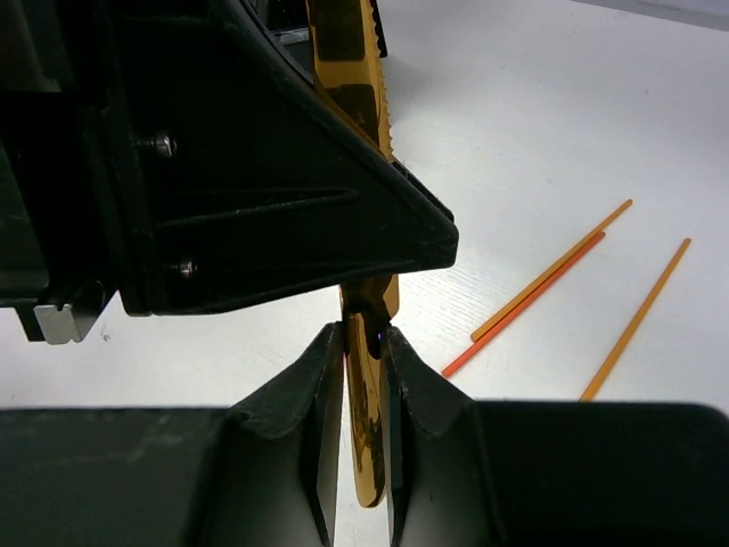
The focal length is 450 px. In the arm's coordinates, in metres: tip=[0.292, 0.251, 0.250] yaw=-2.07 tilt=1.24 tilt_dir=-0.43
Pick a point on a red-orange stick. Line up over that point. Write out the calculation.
Red-orange stick: pixel (453, 367)
Going straight down, the gripper lands at: (360, 334)
Gap right in the picture ≈ 0.025 m
Gap up in the picture ≈ 0.028 m (as if seen from straight overhead; perspective puts the point's pixel below the landing spot)
Picture right, in the arm's axes = (cos(yaw), sin(yaw)) = (cos(-2.07), sin(-2.07)) = (-0.479, -0.878)
Picture up, in the arm's axes = (-sin(yaw), cos(yaw)) = (0.878, -0.479)
Move = gap right * picture right + gap up * picture up = 0.025 * (-0.479, -0.878) + 0.028 * (0.878, -0.479) = (0.013, -0.035) m
New position = tip + move = (0.292, 0.251) + (0.013, -0.035) = (0.305, 0.216) m
Length of the move = sqrt(0.013^2 + (-0.035)^2) = 0.037 m
Lined up before moving (within 0.02 m)? 0.037 >= 0.02, so no
